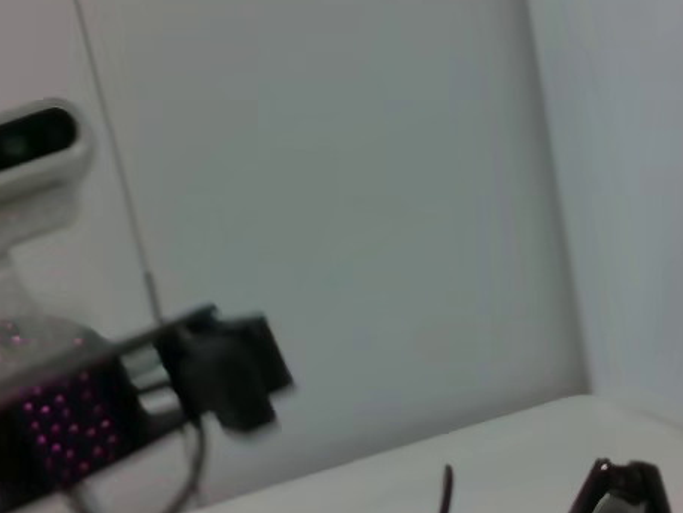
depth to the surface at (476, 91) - 0.73 m.
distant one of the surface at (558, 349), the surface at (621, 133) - The surface at (558, 349).
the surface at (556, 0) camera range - 0.71 m.
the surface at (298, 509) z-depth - 0.68 m.
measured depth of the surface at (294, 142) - 0.70 m.
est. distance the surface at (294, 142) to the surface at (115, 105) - 0.13 m.
